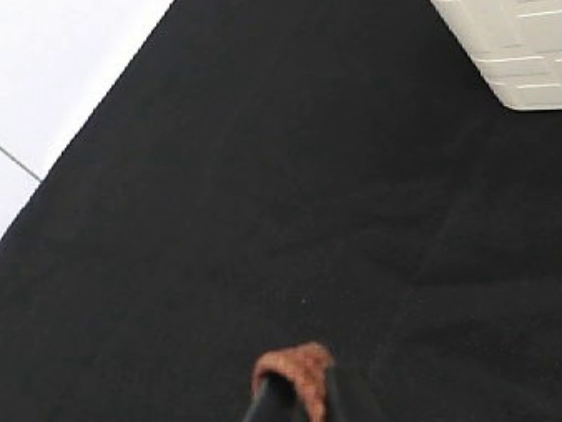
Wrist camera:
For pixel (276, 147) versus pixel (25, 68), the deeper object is pixel (25, 68).
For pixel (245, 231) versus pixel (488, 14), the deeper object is pixel (245, 231).
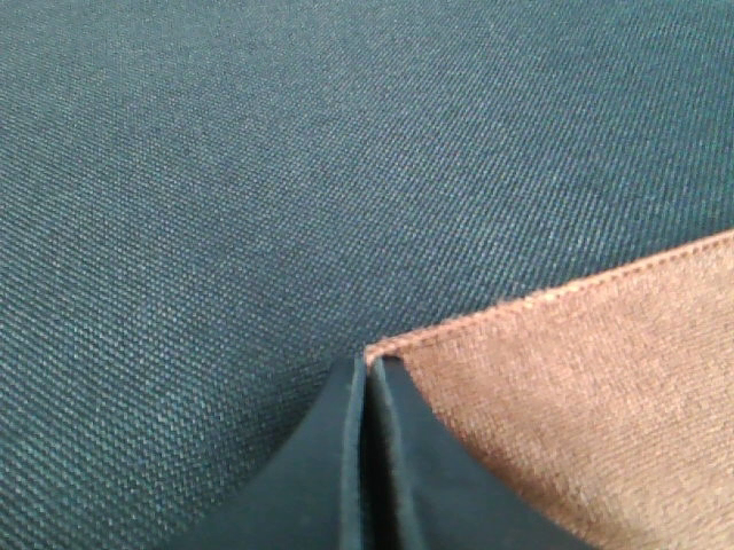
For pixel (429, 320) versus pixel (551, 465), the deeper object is pixel (429, 320).
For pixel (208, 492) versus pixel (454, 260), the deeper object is pixel (454, 260).
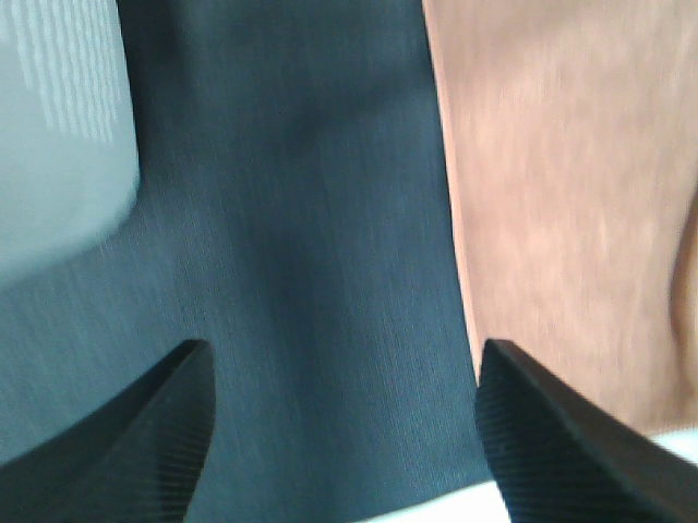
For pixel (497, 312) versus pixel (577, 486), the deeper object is pixel (497, 312).
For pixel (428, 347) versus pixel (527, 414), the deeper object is pixel (428, 347).
